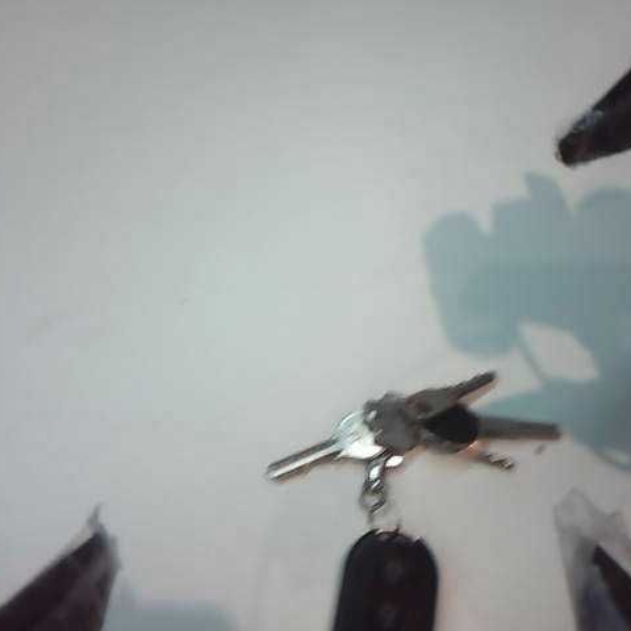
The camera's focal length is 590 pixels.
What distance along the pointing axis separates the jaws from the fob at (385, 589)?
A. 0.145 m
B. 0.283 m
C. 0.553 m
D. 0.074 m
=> D
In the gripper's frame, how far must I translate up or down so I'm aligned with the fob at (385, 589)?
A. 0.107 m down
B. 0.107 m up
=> A
